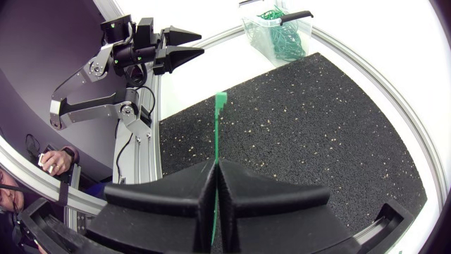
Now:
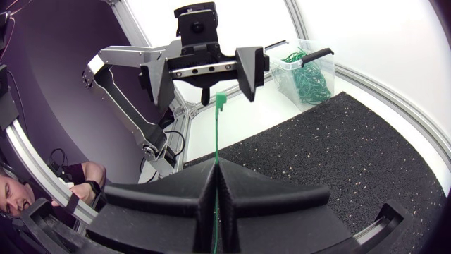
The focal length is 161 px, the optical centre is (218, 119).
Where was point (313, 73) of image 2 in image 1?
[288, 31]
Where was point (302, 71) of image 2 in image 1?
[278, 29]
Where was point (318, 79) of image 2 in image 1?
[293, 37]
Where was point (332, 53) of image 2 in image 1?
[311, 16]
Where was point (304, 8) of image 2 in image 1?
out of view
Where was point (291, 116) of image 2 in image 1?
[265, 70]
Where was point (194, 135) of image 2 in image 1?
[166, 92]
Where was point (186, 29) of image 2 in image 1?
moved
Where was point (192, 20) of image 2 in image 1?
moved
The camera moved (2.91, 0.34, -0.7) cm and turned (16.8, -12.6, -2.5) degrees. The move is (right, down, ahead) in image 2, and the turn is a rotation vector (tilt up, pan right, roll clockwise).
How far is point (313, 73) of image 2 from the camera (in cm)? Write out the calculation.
Same point in image 1: (288, 31)
Lens distortion: too large to triangulate
Depth by eye ≈ 38.8 cm
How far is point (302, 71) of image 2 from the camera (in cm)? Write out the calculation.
Same point in image 1: (278, 29)
Lens distortion: too large to triangulate
Depth by eye ≈ 38.5 cm
